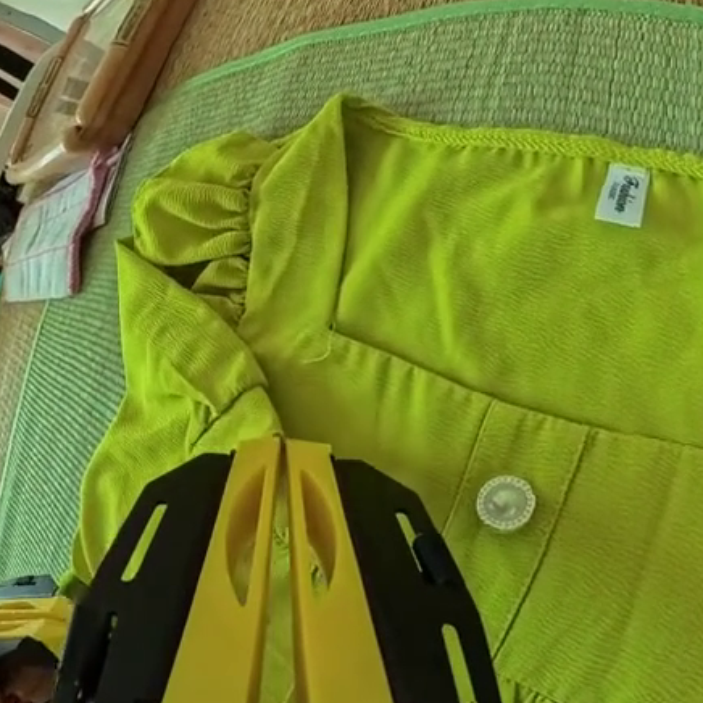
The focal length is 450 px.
**the depth at the spot at pixel column 600, row 260, in cm? Round it.**
16 cm

**How far is the spot at pixel column 286, row 107 from the spot at pixel column 468, row 440, in cm? Round it.**
24 cm

**Does the spot at pixel column 468, row 440 appear closer to the camera than the spot at pixel column 286, row 107 in this picture? True or false?**
True

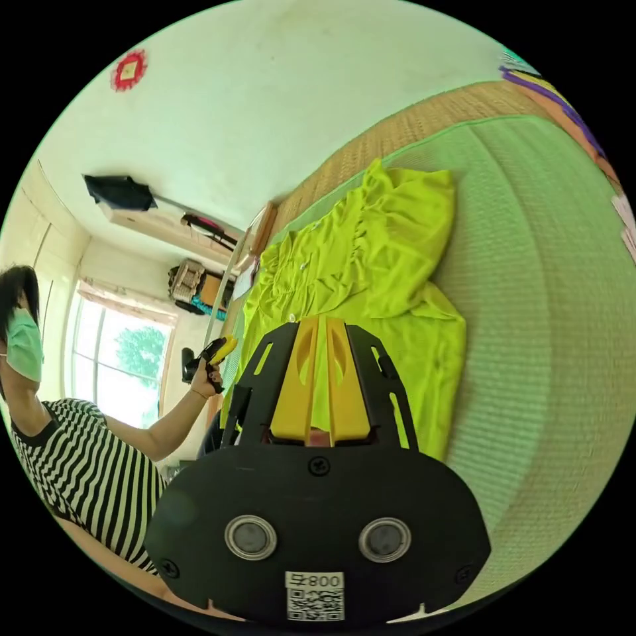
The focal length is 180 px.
**the depth at the spot at pixel column 463, row 222, in cm? Round it.**
17 cm

**How far is the spot at pixel column 353, row 163 from the spot at pixel column 358, row 156, in cm? Round it.**
3 cm

**Does the spot at pixel column 353, row 163 appear closer to the camera than the spot at pixel column 391, row 183 in this picture? True or false?**
False

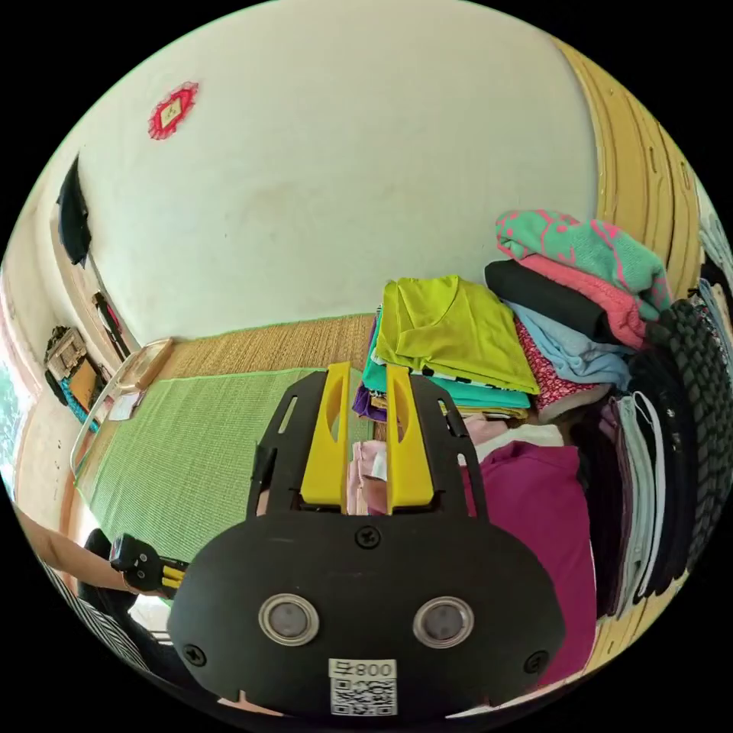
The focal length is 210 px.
**the depth at the spot at pixel column 443, row 447, in cm? Round it.**
7 cm

**How far is the spot at pixel column 551, row 367 from the spot at pixel column 358, row 402, in cm? Round it.**
34 cm

**Does the spot at pixel column 284, row 381 appear closer to the camera than the spot at pixel column 433, row 418 in this picture? True or false?**
False

